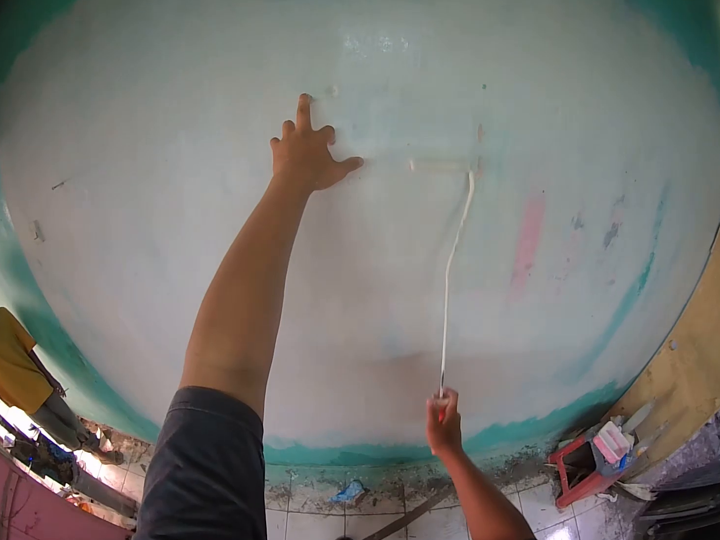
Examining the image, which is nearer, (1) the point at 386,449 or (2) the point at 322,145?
(2) the point at 322,145

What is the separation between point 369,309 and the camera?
0.71 meters

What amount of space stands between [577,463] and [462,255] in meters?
1.54

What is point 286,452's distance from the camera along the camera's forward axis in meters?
1.24

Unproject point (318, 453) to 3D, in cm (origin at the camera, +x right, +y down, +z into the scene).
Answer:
(-19.9, 87.2, 123.4)

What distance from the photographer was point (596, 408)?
122.3cm

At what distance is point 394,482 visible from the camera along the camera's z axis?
127.6 cm

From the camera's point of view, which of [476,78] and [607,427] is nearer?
[476,78]

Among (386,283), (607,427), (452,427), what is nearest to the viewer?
(452,427)

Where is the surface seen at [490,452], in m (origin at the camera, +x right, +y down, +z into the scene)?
(0.699, 0.974, 1.291)

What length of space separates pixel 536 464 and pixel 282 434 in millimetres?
1401

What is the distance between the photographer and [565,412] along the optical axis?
1.15 m

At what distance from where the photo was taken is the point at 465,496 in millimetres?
386

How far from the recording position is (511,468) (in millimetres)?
1237

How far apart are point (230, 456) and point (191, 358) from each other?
0.292ft

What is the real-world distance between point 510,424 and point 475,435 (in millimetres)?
172

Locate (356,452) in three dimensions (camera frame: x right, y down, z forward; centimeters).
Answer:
(-2.0, 84.1, 121.4)

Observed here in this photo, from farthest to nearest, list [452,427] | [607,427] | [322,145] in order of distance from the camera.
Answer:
[607,427] > [452,427] > [322,145]

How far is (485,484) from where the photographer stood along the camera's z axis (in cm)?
37.5

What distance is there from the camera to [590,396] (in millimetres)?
1087

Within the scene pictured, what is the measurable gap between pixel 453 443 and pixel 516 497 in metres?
1.27

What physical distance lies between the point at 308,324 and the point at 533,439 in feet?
4.95

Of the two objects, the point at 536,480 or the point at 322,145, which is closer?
the point at 322,145
